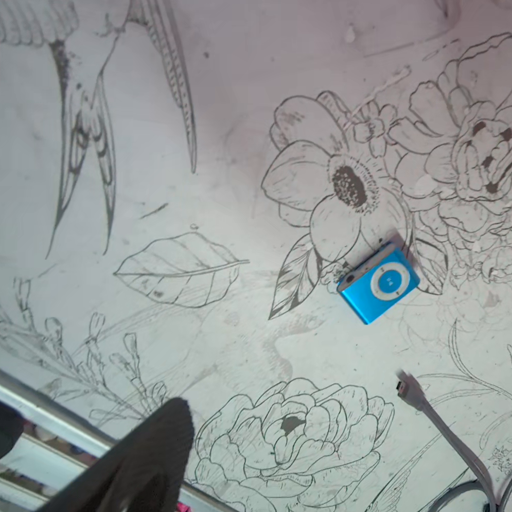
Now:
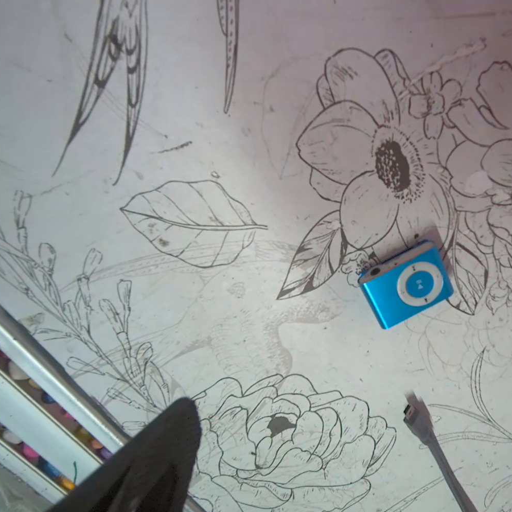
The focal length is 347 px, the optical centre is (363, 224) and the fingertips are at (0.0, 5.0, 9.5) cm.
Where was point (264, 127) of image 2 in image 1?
[230, 177]
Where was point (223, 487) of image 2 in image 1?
[251, 488]
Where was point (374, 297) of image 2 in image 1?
[353, 300]
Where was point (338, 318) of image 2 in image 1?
[326, 323]
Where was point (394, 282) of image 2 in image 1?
[368, 284]
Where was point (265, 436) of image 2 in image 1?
[280, 436]
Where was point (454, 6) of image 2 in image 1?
[377, 44]
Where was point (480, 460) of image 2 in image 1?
[470, 412]
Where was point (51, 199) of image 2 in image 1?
[48, 279]
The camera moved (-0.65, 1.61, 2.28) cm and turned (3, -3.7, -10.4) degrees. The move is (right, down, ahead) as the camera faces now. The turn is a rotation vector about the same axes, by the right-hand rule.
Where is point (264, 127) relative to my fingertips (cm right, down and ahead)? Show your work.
In image 1: (230, 177)
Lens distortion: small
With the camera's turn undone = (230, 177) rotated by (-3, 3.7, 10.4) degrees = (265, 176)
Shift in y = 176 - 127 = 49 px
Pixels from centre = 176 - 224 = -48 px
Depth = (focal length * move down - pixels from centre * move ahead) / shift = (347 * 1.61 - (-48) * 2.28) / 49 = (558.67 - (-109.44)) / 49 = 668.11 / 49 = 13.6 cm
Right of the camera ~ -3.9 cm
Down from the camera ~ -3.6 cm
From the fingertips = (right, down, depth) - fingertips = (-3.9, -3.6, 13.6) - (0.0, 5.0, 9.5) = (-3.9, -8.6, 4.1) cm
Between the fingers? no
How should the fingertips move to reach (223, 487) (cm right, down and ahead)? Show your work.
In image 1: (251, 488)
Lens distortion: small
With the camera's turn undone = (251, 488) rotated by (-3, 3.7, 10.4) degrees = (223, 488)
Shift in y = 488 - 487 = 1 px, too small to triangulate
Depth by eye ~ 21.2 cm
Right of the camera ~ -8.6 cm
Down from the camera ~ 15.1 cm
From the fingertips = (right, down, depth) - fingertips = (-8.6, 15.1, 21.2) - (0.0, 5.0, 9.5) = (-8.6, 10.1, 11.7) cm
Between the fingers? no
